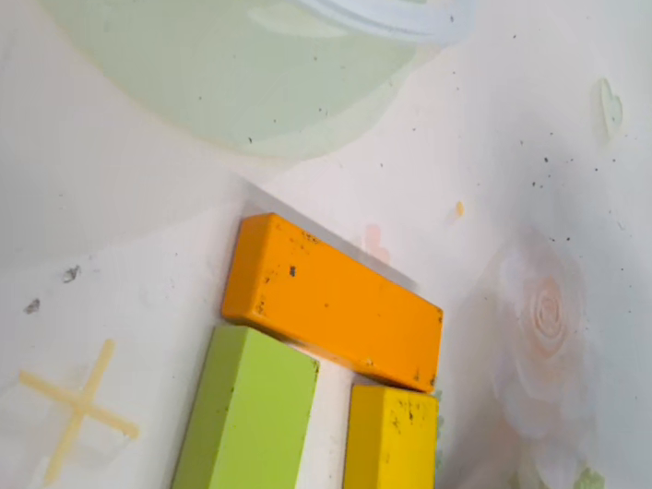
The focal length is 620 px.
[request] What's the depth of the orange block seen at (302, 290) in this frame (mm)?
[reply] 178 millimeters
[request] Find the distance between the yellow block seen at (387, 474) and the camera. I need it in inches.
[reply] 7.6 inches
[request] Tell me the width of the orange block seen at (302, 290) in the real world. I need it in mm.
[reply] 29 millimeters
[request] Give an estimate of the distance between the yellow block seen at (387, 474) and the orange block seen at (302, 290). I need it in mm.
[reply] 64 millimeters
